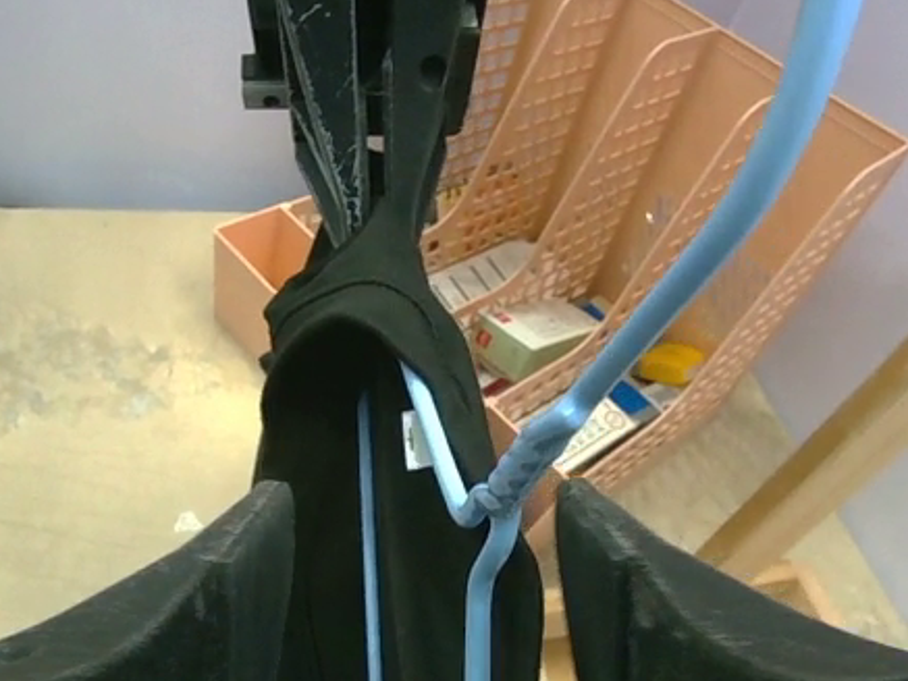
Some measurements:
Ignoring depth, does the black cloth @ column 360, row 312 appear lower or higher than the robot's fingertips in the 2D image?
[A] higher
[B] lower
A
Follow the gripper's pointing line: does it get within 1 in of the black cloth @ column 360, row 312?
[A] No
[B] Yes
B
